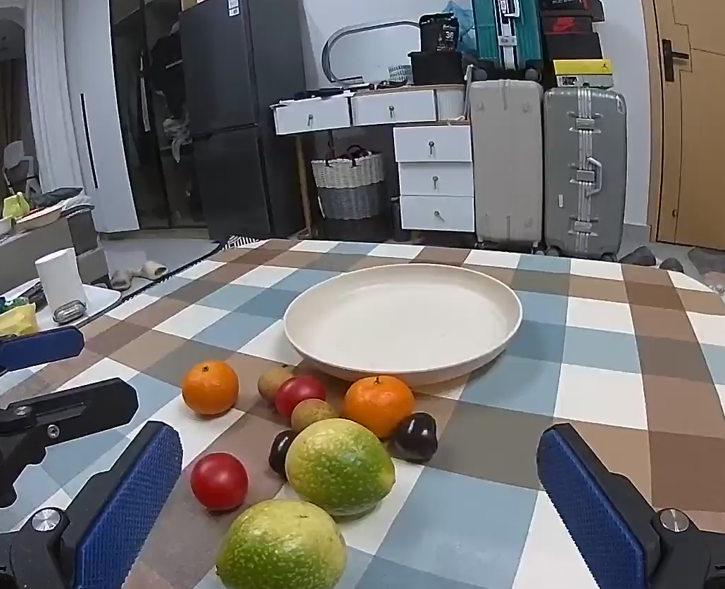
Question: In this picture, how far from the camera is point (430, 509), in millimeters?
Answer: 205 millimeters

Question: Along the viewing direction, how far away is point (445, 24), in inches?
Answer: 66.6 inches

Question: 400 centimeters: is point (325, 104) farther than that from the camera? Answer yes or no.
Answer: no

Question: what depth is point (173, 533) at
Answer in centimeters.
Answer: 19.5 centimeters

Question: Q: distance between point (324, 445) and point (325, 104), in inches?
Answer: 84.3 inches

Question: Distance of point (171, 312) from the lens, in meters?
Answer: 0.480 meters

